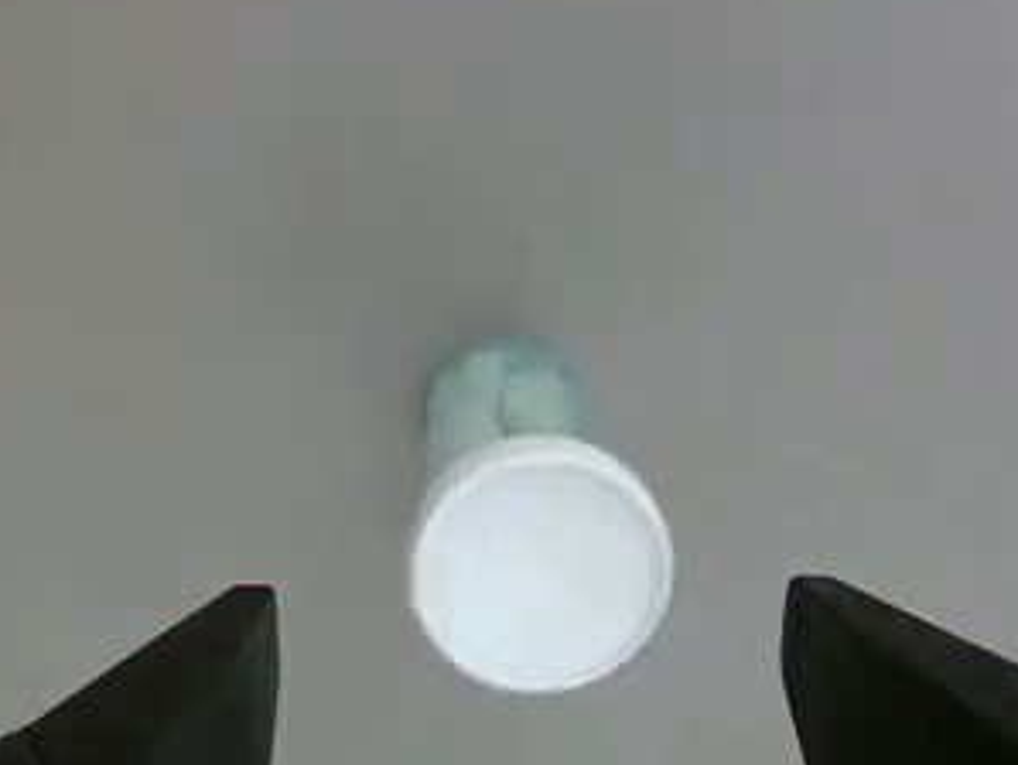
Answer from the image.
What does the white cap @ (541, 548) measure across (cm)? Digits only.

2.8

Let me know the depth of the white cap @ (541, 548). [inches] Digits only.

4.7

